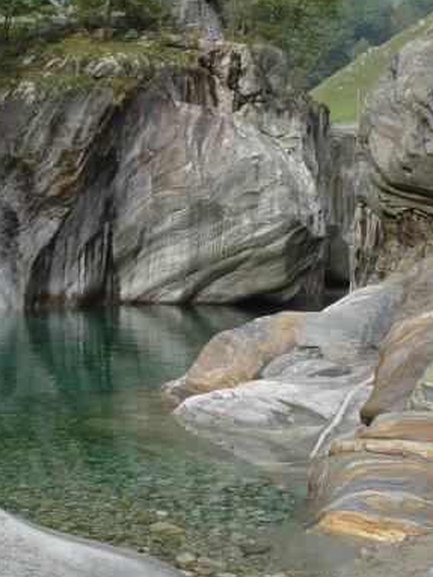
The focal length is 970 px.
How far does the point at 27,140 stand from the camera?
41145 millimetres

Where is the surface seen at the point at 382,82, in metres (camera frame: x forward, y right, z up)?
(25.39, 4.32, 5.38)

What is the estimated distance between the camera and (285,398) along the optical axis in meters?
17.8

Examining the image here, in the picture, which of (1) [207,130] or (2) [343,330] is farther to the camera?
(1) [207,130]

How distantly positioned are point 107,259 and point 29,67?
934 centimetres

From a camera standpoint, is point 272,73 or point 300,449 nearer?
point 300,449

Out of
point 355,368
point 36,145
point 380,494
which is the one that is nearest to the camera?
point 380,494

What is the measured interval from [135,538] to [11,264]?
3070 cm

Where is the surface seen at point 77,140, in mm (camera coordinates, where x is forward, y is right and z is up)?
(41209, -5919, 6305)

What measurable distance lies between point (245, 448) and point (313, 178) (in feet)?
107

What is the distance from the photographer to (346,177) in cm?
5571

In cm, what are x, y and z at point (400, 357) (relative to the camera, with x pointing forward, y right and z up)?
(1508, 284, -107)

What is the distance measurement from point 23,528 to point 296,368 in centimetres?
1215

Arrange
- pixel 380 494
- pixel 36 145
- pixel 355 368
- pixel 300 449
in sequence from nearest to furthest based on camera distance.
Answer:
pixel 380 494
pixel 300 449
pixel 355 368
pixel 36 145

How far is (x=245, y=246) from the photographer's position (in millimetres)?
44747

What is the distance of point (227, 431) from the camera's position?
1745cm

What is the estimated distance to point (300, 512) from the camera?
12.7 meters

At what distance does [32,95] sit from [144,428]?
1052 inches

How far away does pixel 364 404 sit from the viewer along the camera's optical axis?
15148 millimetres

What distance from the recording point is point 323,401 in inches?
687

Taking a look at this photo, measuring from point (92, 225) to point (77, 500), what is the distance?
30747mm

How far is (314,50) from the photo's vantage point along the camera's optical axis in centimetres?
7349

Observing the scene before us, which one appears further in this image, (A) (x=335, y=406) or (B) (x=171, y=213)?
(B) (x=171, y=213)
